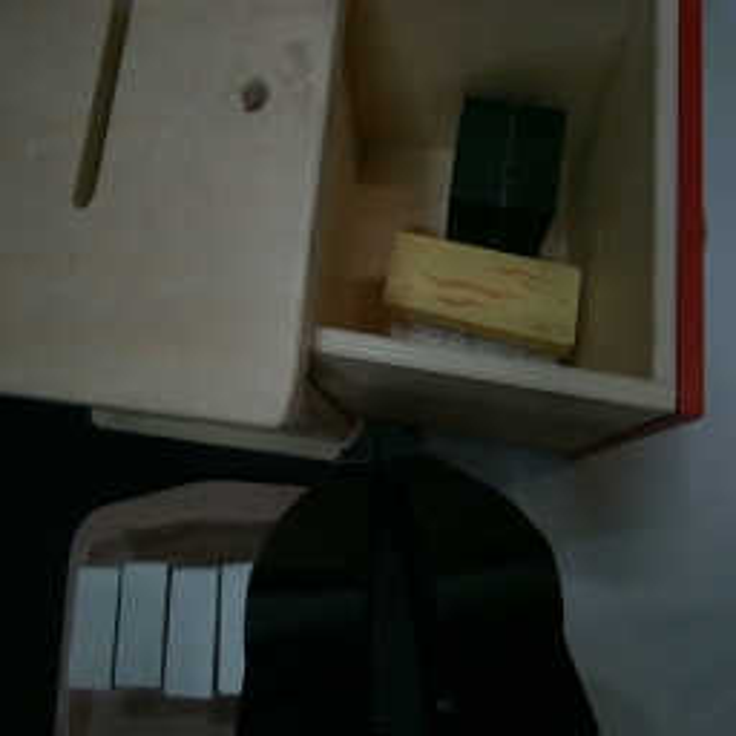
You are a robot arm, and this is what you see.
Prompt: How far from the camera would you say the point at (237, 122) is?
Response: Around 5.5in.

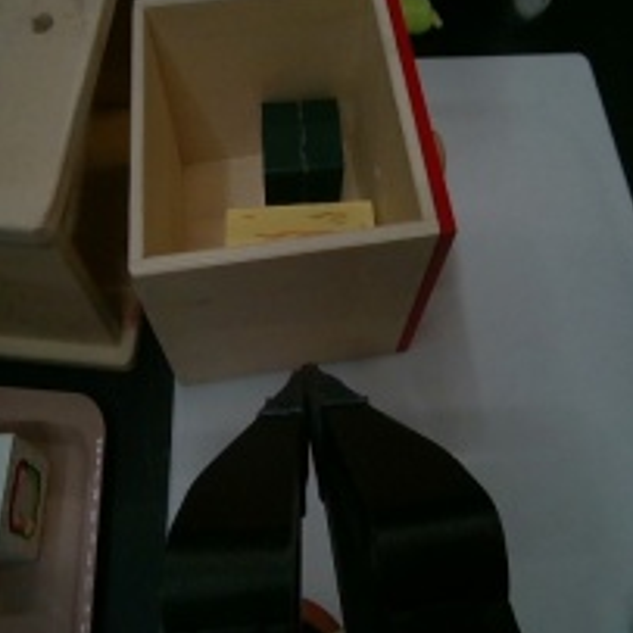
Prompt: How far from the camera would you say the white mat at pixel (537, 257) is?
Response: Around 11.5in.

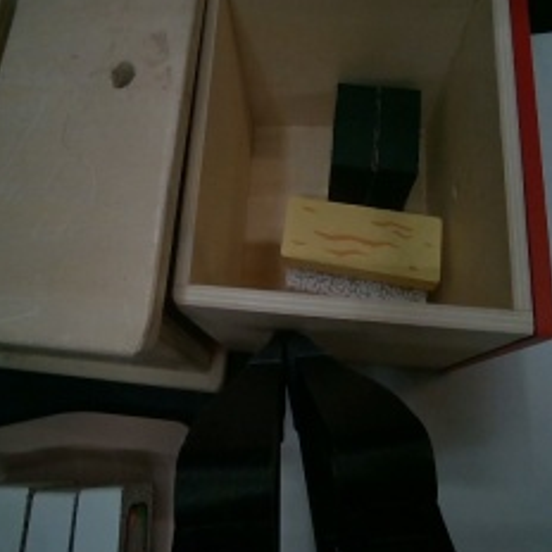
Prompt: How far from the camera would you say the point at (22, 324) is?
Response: Around 4.7in.

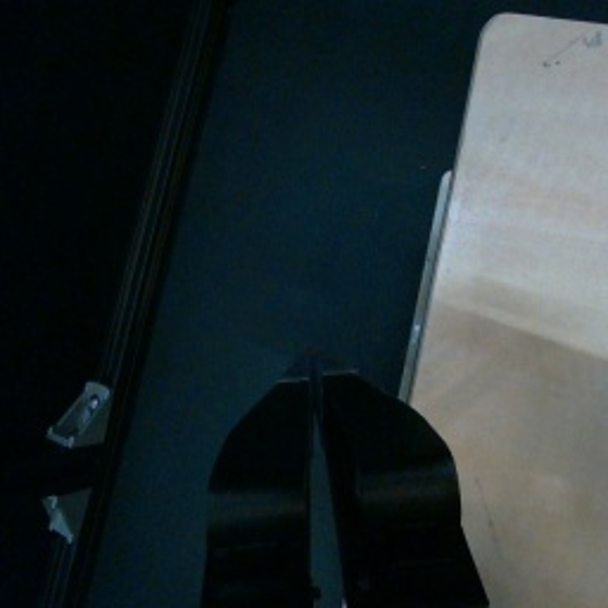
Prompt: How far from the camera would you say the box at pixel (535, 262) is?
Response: Around 4.8in.

